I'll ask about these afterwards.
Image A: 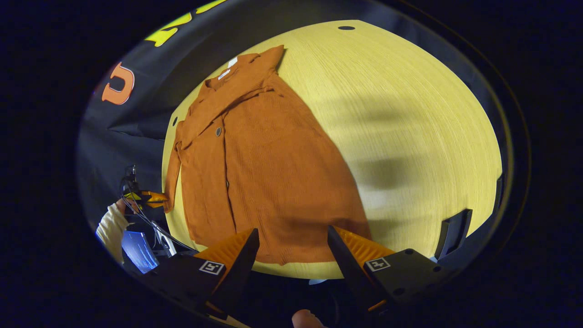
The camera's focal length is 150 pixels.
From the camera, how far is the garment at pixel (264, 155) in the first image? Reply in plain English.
Maybe 225 millimeters.
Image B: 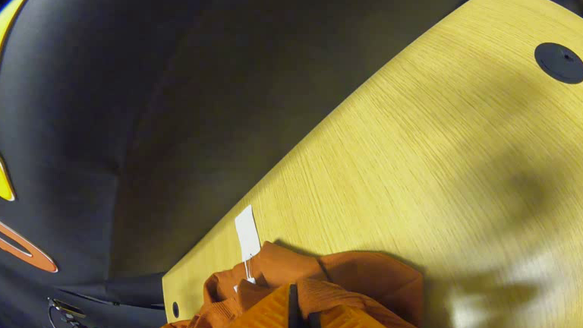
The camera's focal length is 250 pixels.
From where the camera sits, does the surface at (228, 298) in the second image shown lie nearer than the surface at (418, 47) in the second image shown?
No
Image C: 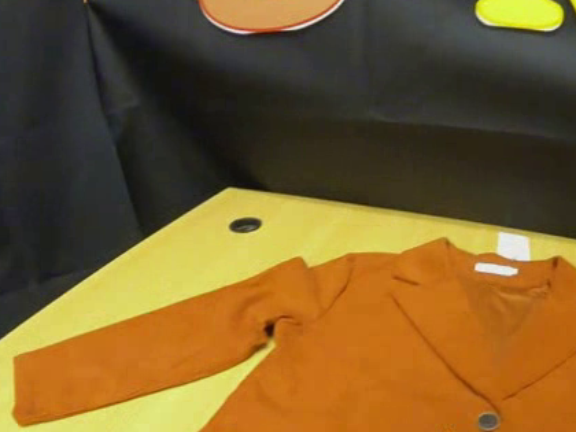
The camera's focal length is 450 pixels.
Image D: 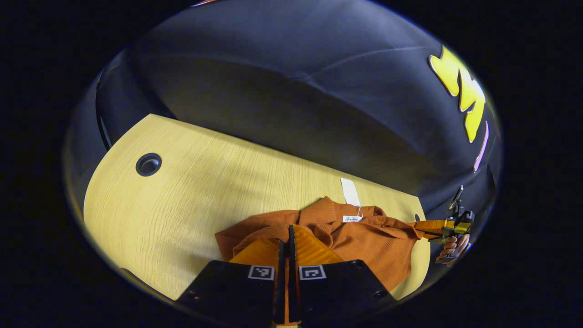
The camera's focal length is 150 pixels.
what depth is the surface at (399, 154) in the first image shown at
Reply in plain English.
Close to 143 millimeters.
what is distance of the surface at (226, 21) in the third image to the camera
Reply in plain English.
The depth is 677 millimeters.
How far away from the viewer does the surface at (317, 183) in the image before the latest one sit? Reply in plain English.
I'd estimate 758 millimeters.
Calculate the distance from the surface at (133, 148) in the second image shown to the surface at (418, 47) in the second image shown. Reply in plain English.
About 330 millimeters apart.
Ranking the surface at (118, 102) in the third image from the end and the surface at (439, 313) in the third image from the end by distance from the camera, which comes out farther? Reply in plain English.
The surface at (118, 102) in the third image from the end sits farther back.
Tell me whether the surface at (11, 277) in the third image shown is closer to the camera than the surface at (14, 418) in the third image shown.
No
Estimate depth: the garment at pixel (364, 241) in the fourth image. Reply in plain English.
Around 217 millimeters.
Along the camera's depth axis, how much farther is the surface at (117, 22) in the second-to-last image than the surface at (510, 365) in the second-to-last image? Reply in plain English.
Depth difference is 442 millimeters.
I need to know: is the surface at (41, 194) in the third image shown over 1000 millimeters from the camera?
No
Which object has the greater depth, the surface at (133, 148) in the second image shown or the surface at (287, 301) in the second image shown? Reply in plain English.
Probably the surface at (133, 148) in the second image shown.
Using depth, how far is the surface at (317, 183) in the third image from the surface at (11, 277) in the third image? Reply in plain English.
roughly 689 millimeters
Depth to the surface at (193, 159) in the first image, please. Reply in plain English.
Estimated at 341 millimeters.
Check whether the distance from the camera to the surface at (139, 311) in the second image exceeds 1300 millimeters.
No
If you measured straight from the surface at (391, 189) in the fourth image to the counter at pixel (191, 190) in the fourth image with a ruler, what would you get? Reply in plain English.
Around 512 millimeters.
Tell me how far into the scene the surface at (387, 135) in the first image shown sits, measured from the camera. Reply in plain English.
About 152 millimeters from the camera.
